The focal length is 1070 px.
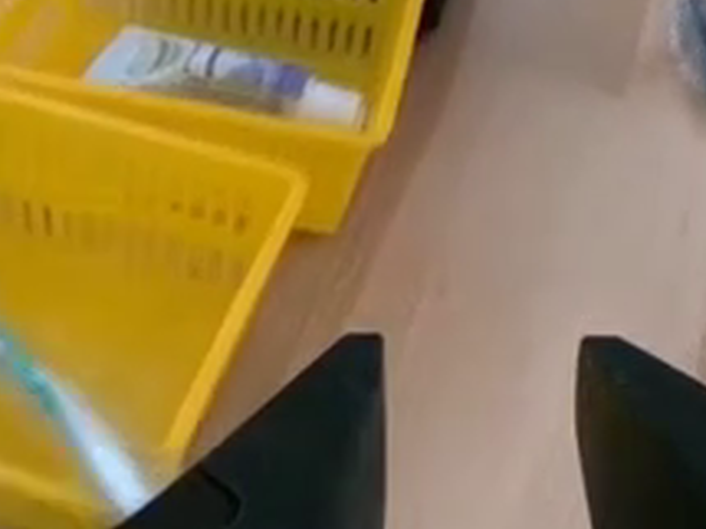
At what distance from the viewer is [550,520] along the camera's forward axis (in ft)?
0.978

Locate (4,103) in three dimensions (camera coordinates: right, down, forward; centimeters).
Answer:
(-10.2, -4.7, 31.3)

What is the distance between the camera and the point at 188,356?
32.2cm

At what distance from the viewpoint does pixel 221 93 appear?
1.232 feet

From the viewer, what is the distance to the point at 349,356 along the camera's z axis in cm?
10.1

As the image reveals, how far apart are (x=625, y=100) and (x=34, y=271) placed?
23.5 cm

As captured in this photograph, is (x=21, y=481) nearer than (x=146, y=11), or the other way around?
(x=21, y=481)

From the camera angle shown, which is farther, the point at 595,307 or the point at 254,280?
the point at 595,307

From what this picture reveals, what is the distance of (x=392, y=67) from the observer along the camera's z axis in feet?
1.094

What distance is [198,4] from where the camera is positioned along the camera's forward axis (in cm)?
41.3

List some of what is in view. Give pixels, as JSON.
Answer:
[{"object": "tube", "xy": [201, 83]}]

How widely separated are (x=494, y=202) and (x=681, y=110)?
3.93 inches

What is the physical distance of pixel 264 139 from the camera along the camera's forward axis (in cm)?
31.7

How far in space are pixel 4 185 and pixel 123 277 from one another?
0.153 feet

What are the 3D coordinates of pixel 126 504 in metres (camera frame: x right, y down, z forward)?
(-0.046, 0.048, 0.220)

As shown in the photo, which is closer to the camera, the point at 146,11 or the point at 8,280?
the point at 8,280

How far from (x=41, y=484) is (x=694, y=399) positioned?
179mm

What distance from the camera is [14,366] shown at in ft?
0.860
